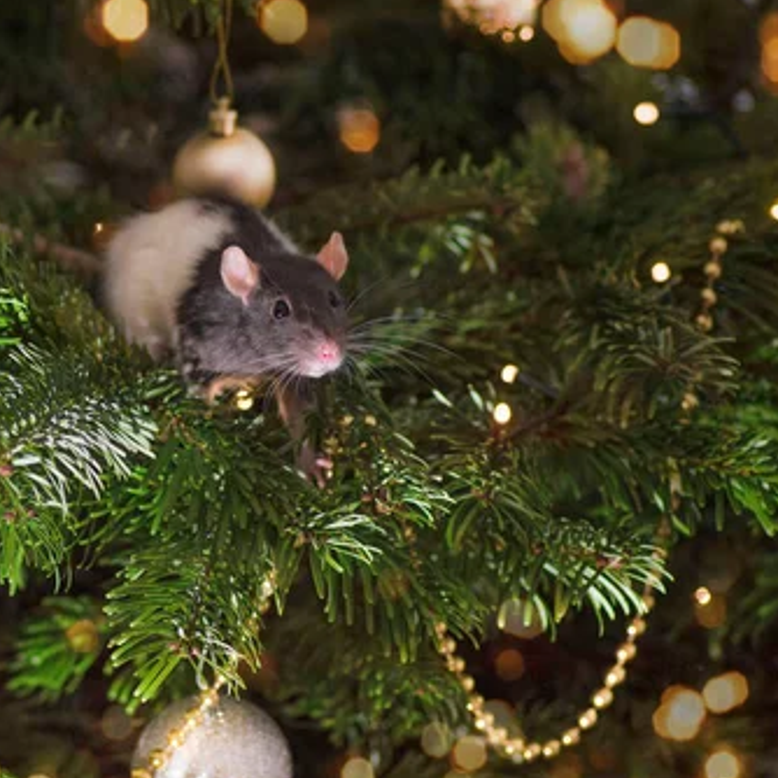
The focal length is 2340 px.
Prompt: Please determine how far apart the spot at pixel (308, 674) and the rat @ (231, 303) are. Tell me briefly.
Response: Around 19.3 cm.

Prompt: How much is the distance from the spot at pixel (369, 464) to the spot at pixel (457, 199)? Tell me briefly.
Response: Roughly 26.5 cm.

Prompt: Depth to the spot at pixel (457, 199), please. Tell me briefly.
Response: Around 125.2 cm.

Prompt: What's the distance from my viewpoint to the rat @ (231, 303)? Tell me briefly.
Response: It's about 116.4 cm away.

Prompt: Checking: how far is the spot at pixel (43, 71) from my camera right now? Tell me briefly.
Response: 146.4 cm, roughly.

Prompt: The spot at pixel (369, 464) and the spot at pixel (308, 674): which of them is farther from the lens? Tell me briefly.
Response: Looks like the spot at pixel (308, 674).

